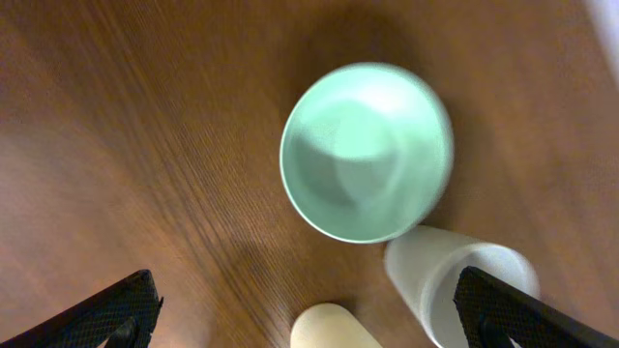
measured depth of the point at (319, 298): 269 millimetres
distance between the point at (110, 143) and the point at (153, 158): 31 millimetres
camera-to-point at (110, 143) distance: 228 millimetres
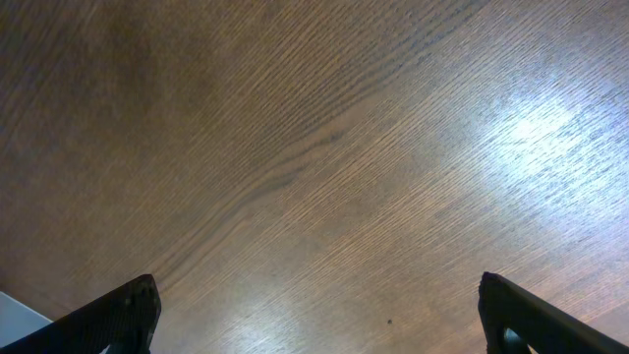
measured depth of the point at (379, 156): 233 millimetres
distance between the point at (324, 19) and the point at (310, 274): 202 millimetres
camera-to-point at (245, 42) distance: 205 millimetres
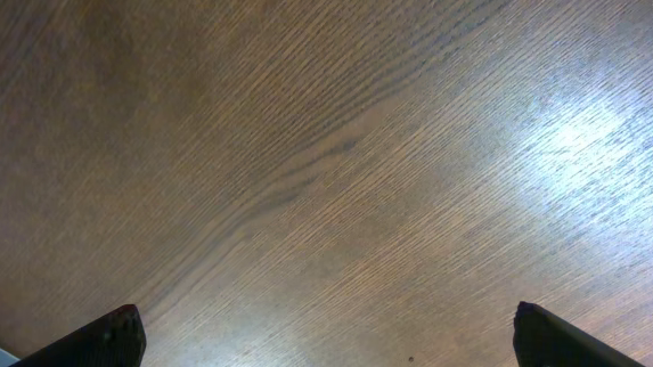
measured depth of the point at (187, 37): 207 millimetres
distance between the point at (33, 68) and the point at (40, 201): 91 millimetres
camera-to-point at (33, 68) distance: 216 millimetres
